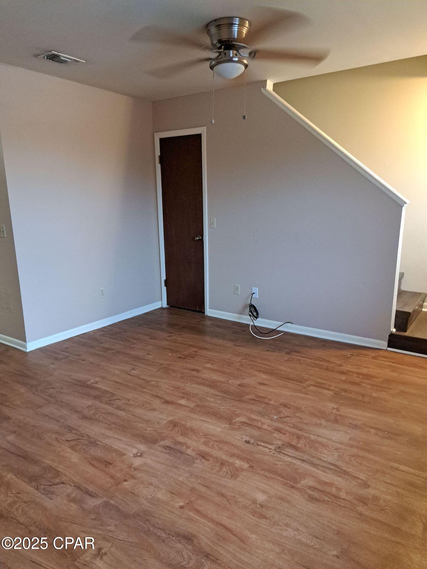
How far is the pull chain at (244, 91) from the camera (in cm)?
259.2
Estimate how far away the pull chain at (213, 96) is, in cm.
270.7
